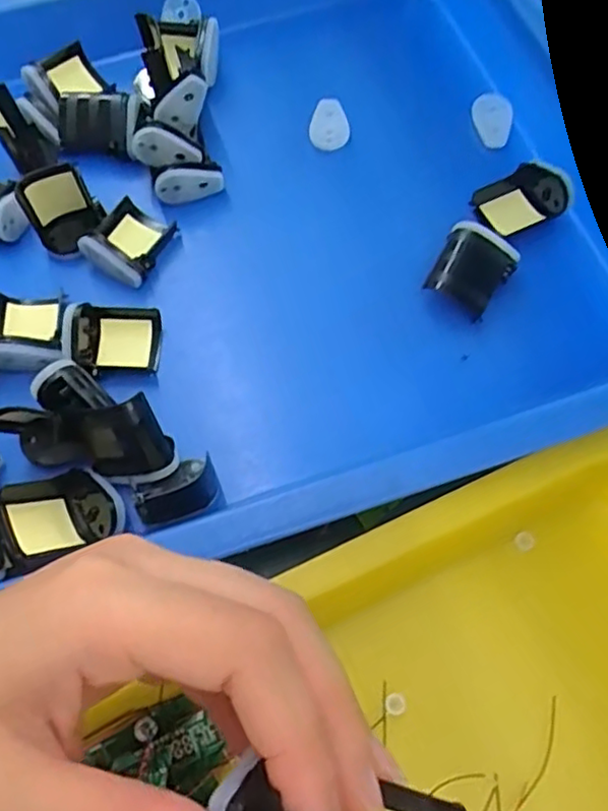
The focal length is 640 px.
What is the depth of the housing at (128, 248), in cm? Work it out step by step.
Edges: (145, 213), (103, 273)
Real size ≈ 3.7 cm
Apparent size = √((145 - 103)² + (273 - 213)²) = 73 px
Depth = focal length · real size / apparent size = 640 · 3.7 / 73 = 32.4 cm
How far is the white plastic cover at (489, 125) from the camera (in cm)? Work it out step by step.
Edges: (492, 93), (493, 150)
Real size ≈ 3.2 cm
Apparent size = √((493 - 492)² + (150 - 93)²) = 57 px
Depth = focal length · real size / apparent size = 640 · 3.2 / 57 = 35.9 cm
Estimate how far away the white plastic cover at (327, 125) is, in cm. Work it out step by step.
Edges: (329, 98), (329, 152)
Real size ≈ 3.1 cm
Apparent size = 152 - 98 = 54 px
Depth = focal length · real size / apparent size = 640 · 3.1 / 54 = 36.7 cm
